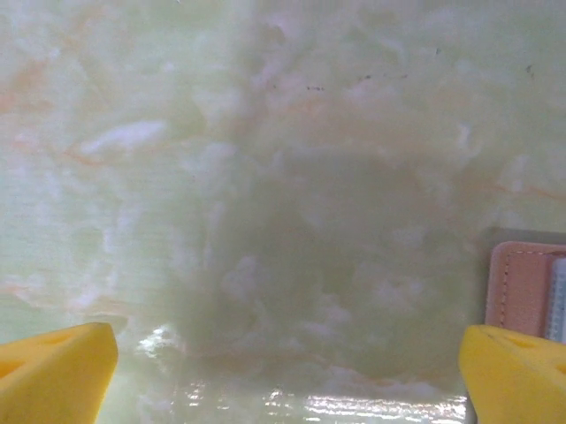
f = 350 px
Seen from the camera, point (195, 204) lies at a depth of one hundred fifteen millimetres.
The range from the camera to point (357, 326) is one hundred eleven millimetres.
Looking through the camera, point (248, 342) is about one hundred thirteen millimetres away.
The estimated depth of point (179, 378) from the camera is one hundred fifteen millimetres.
The scene depth at point (143, 293) is one hundred sixteen millimetres.
